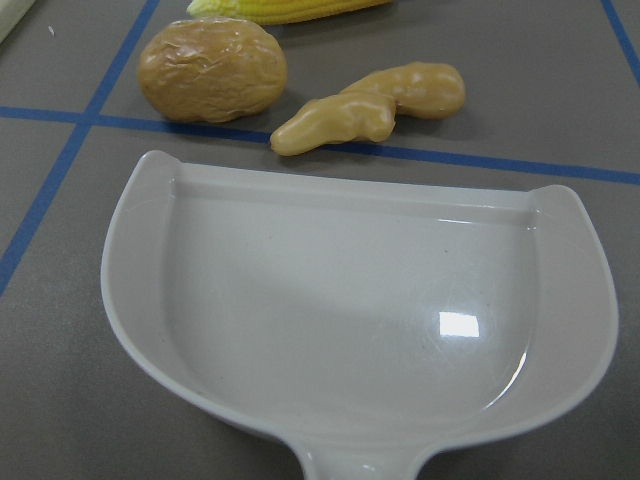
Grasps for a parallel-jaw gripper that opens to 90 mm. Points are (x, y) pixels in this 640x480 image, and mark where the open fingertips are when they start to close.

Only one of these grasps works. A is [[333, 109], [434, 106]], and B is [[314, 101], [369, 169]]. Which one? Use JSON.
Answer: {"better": "B", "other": "finger_hits_object"}

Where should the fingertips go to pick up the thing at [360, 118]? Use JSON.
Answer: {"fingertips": [[338, 92], [395, 156]]}

